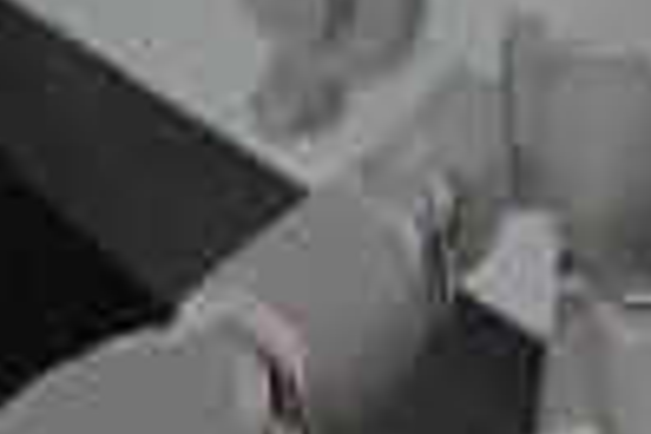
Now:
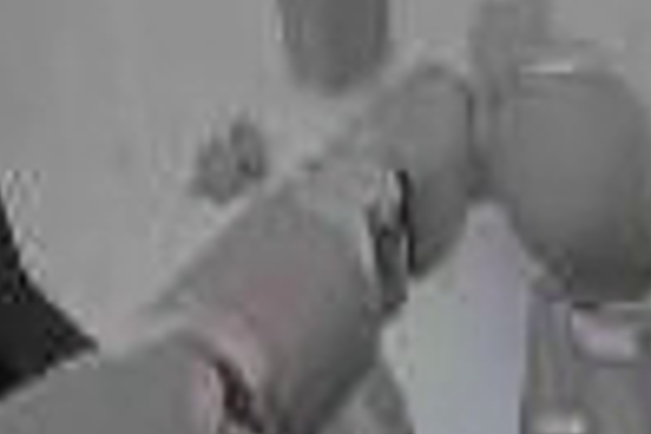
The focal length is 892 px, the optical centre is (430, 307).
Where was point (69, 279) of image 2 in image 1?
out of view
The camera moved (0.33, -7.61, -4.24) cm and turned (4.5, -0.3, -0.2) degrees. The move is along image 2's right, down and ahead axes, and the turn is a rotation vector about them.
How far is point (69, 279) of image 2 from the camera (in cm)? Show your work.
Same point in image 1: out of view, so can't triangulate
Depth: about 37.2 cm
